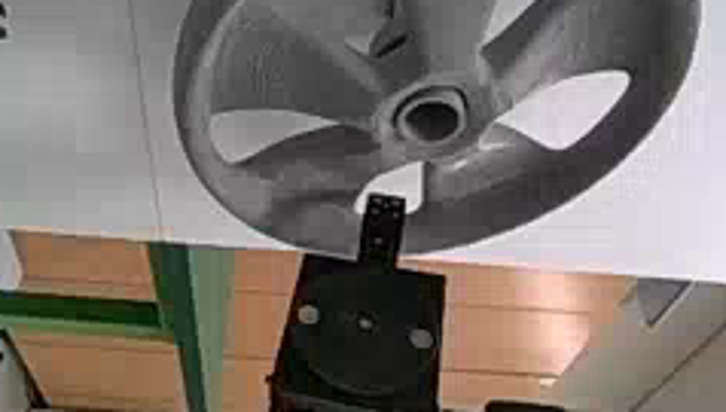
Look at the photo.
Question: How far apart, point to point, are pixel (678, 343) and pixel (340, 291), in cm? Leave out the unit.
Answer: 235.3

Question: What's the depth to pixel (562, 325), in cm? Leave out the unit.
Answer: 176.2

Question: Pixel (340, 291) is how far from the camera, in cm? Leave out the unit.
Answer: 37.3

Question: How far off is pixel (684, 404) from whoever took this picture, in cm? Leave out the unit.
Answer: 245.8

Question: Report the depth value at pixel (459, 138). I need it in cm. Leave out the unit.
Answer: 38.0

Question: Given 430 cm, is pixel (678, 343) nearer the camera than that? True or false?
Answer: true

